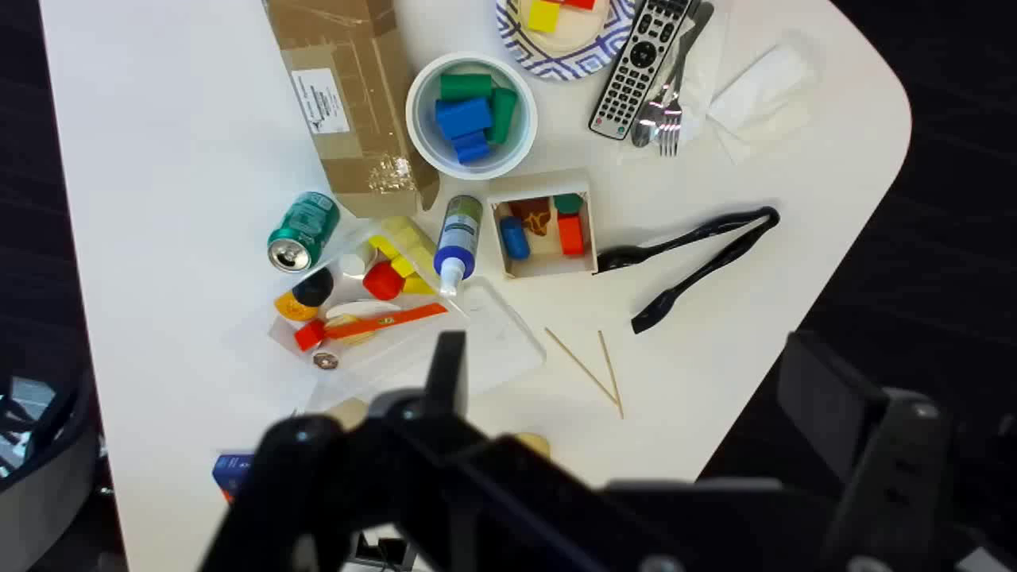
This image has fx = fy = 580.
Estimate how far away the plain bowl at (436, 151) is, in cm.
67.4
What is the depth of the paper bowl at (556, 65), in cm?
66.1
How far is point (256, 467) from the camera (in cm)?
9.8
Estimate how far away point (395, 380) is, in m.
1.005
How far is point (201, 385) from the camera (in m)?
1.049
